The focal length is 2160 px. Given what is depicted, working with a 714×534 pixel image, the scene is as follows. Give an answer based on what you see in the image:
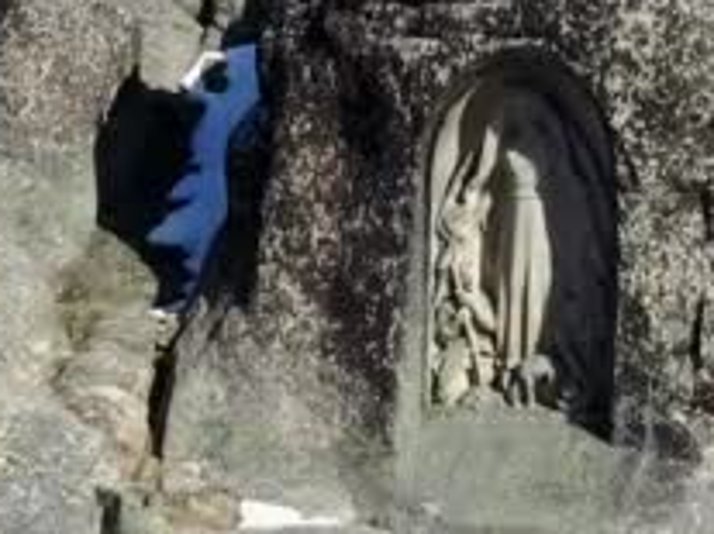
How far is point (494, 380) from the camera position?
22282 millimetres

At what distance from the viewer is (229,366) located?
22.4 m

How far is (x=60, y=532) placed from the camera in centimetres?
1973

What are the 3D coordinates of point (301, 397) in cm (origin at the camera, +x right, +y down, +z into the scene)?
(-56, 134, 2212)

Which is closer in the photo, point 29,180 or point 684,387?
point 684,387

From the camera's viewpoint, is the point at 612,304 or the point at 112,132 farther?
the point at 112,132

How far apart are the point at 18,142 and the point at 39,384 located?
155 inches

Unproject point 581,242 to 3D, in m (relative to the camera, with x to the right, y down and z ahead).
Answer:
(2.30, -0.25, 22.11)

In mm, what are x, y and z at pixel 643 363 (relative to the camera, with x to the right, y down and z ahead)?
(2814, 953, 21099)

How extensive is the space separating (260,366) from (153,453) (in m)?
1.38

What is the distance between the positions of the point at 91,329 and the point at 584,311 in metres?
5.41

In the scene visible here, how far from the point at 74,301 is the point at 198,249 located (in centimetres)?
196

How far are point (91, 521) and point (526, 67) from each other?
20.4ft

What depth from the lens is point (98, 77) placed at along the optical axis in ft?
85.2

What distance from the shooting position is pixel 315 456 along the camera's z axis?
21813mm

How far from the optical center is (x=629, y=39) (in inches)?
836

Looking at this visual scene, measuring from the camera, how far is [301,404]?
2211 cm

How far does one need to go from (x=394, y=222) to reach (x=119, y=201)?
17.2 feet

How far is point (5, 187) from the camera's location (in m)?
24.9

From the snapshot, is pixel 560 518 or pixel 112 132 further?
pixel 112 132

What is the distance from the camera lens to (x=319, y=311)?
2223 centimetres
